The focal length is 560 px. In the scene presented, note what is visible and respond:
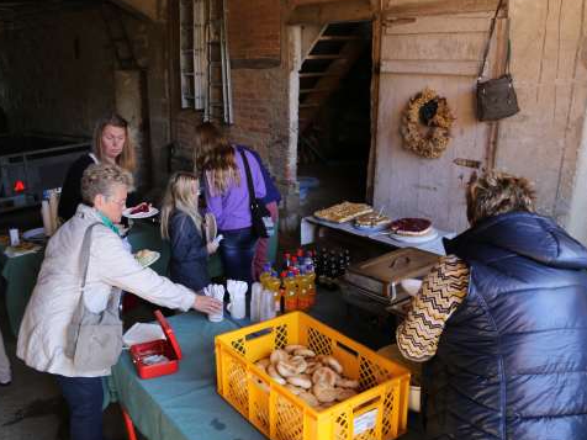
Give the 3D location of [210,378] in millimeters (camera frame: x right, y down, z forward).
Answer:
(-390, 742, 2613)

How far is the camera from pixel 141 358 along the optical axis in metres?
2.72

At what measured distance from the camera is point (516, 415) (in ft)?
6.22

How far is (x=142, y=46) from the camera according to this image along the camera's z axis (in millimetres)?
9083

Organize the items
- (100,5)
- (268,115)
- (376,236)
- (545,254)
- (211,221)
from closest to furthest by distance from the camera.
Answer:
(545,254), (211,221), (376,236), (268,115), (100,5)

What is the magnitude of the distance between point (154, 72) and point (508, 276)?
8077 mm

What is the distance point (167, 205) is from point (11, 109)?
12400 mm

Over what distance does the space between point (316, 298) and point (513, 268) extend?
1739 mm

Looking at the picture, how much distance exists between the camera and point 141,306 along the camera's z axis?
565cm

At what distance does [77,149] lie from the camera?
9.03 m

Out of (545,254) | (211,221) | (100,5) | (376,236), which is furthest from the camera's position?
(100,5)

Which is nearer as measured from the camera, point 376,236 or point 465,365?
point 465,365

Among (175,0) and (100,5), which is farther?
(100,5)

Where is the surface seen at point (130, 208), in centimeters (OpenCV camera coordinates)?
(-153, -10, 514)

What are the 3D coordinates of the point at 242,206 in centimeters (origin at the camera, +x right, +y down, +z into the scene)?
(-43, -11, 461)

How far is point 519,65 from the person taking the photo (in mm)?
4838

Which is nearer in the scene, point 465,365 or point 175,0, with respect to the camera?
point 465,365

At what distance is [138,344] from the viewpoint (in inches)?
113

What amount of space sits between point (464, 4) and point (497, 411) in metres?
4.10

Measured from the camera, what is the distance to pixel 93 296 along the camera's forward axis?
2.54 metres

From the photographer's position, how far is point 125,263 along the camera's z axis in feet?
8.43

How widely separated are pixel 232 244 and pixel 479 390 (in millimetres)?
3046

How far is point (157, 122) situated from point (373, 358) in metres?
7.68
